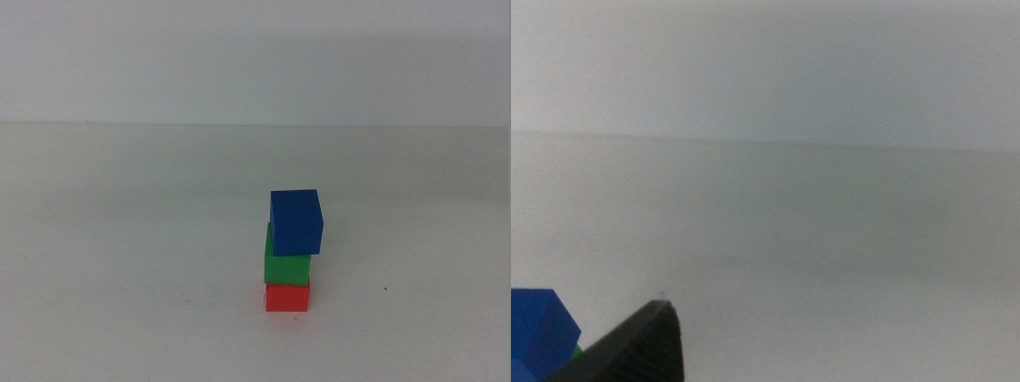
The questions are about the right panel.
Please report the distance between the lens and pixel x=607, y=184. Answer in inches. 26.8 in.
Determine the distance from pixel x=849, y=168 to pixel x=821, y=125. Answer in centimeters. 5.9 cm.
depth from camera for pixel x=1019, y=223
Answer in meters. 0.570 m.
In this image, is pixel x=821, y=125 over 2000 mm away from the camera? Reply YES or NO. NO.
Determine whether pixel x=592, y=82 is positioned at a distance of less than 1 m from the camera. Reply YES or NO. YES.
